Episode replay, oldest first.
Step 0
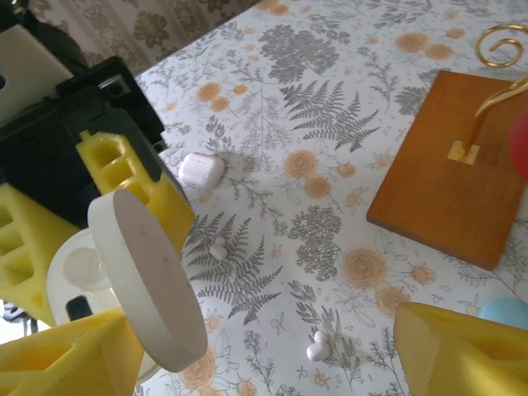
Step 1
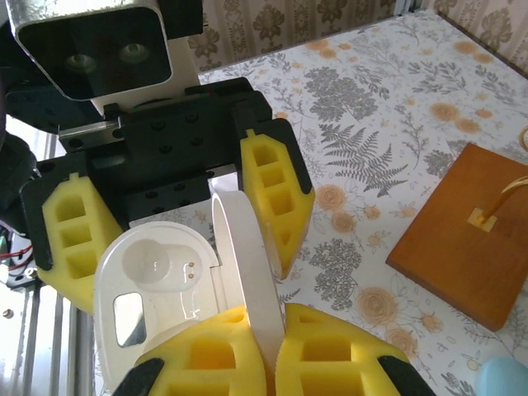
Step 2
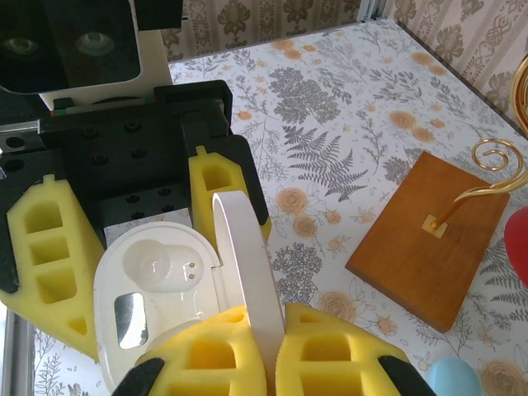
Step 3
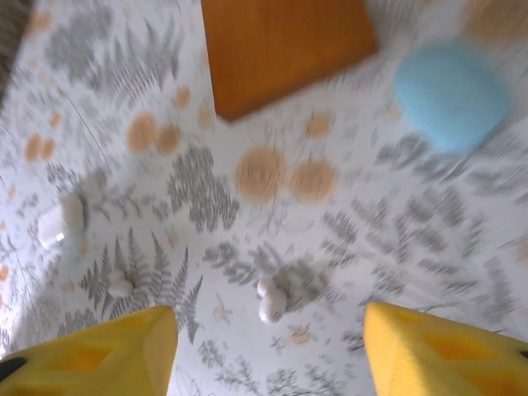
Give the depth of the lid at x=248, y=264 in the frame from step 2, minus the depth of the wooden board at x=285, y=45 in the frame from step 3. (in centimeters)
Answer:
-14.5cm
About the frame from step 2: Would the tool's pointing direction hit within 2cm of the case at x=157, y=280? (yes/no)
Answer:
no
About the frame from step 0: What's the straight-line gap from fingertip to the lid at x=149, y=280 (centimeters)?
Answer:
3.6cm
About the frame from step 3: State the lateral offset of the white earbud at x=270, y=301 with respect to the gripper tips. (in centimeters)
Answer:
right 0.2cm
